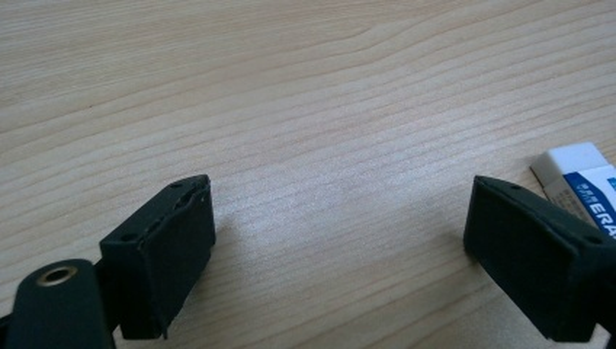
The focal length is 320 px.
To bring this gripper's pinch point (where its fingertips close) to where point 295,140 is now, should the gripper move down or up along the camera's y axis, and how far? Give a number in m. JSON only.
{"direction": "up", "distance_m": 0.019}

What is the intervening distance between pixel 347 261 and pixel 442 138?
6.0 centimetres

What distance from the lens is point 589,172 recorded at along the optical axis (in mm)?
99

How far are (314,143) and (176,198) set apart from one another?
5.8cm

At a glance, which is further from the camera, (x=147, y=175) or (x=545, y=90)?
(x=545, y=90)

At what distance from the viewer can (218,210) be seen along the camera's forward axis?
105 mm

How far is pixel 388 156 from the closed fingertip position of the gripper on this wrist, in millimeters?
24

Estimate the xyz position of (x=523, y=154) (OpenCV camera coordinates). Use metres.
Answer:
(0.081, -0.007, 0.116)

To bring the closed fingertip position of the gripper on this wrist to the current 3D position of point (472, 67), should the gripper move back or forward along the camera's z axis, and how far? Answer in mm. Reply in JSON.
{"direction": "forward", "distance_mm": 25}

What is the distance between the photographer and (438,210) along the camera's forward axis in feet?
0.35

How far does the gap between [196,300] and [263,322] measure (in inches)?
0.81

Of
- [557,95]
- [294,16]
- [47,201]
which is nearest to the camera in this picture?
[47,201]

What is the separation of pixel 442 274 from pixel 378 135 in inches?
2.09

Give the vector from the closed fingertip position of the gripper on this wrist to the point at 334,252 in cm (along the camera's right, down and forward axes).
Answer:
(-0.2, 1.8, -1.4)

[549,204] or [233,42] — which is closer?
[549,204]

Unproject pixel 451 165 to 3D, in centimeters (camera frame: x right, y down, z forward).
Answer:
(5.3, -0.3, 11.4)

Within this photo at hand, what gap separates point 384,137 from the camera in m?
0.12

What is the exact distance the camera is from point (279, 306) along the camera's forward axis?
9.1cm

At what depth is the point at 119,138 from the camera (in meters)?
0.12

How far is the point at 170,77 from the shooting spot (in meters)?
0.13

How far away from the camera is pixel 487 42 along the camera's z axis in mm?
146

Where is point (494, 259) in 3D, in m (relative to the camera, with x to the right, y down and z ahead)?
(0.047, 0.021, 0.078)

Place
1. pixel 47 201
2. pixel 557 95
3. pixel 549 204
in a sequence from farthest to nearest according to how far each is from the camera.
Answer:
1. pixel 557 95
2. pixel 47 201
3. pixel 549 204

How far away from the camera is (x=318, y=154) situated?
11.6 cm

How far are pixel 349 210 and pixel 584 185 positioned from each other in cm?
7.3

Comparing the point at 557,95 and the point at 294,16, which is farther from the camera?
the point at 294,16

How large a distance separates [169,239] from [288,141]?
0.06m
